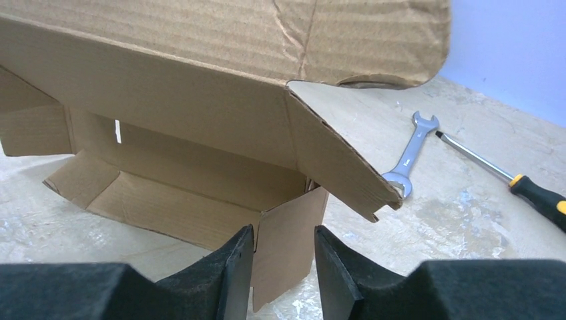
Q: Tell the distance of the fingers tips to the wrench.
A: ~0.190 m.
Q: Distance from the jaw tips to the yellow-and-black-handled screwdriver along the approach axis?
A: ~0.082 m.
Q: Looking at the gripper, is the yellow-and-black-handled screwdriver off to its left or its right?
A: Right.
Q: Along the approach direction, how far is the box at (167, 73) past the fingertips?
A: ~0.008 m.
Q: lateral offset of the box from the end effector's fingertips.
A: 0.040 m left.
